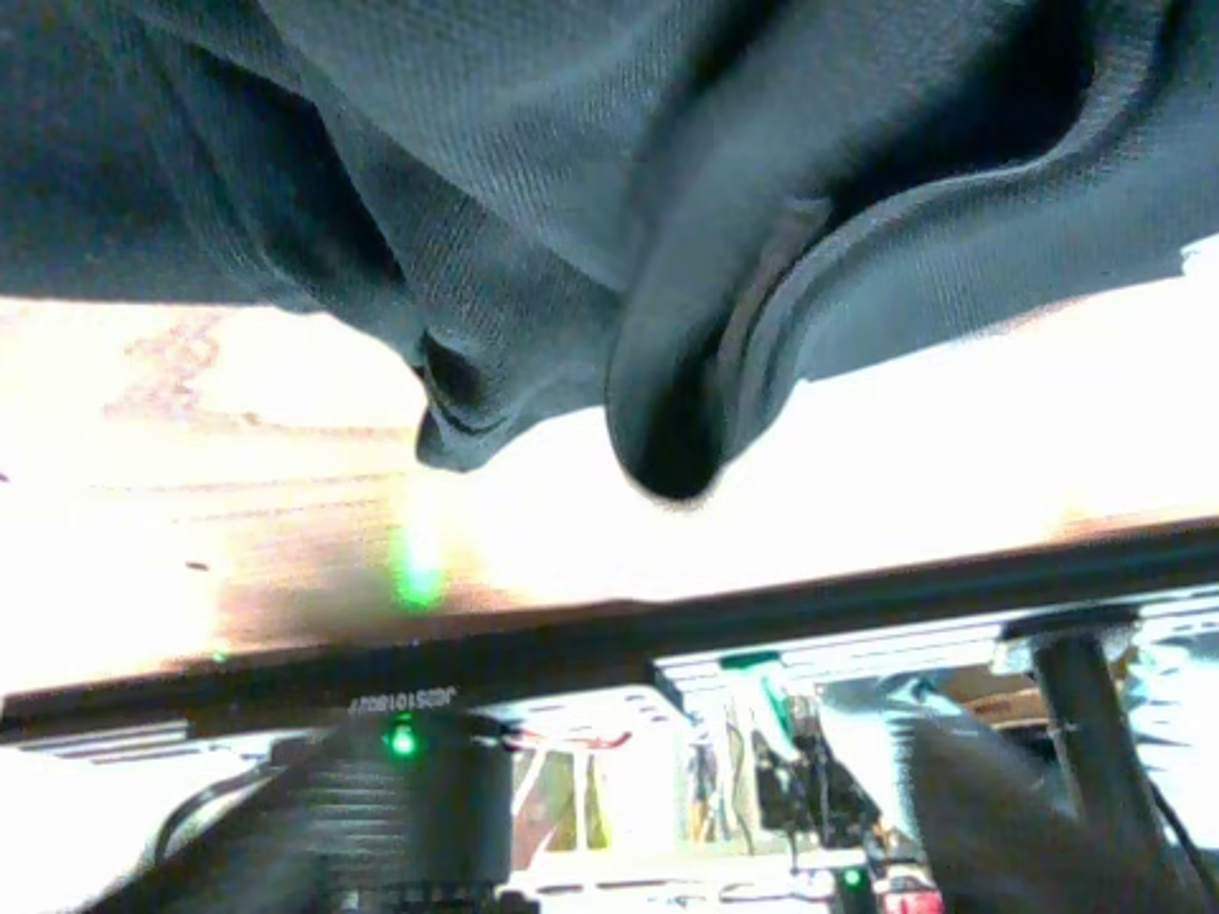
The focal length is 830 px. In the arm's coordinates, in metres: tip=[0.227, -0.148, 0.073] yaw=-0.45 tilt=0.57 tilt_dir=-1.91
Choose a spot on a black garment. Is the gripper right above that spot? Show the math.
Black garment: at (651, 206)
Going straight down, the gripper lands at: (606, 324)
Gap right in the picture ≈ 0.006 m
Gap up in the picture ≈ 0.025 m
Picture right, in the arm's axes = (cos(yaw), sin(yaw)) = (cos(-0.45), sin(-0.45)) = (0.900, -0.435)
Picture up, in the arm's axes = (-sin(yaw), cos(yaw)) = (0.435, 0.900)
Move = gap right * picture right + gap up * picture up = 0.006 * (0.900, -0.435) + 0.025 * (0.435, 0.900) = (0.016, 0.020) m
New position = tip + move = (0.227, -0.148) + (0.016, 0.020) = (0.243, -0.128) m
Distance to move = sqrt(0.016^2 + 0.020^2) = 0.026 m
Lined up (within 0.02 m)? 0.026 >= 0.02, so no
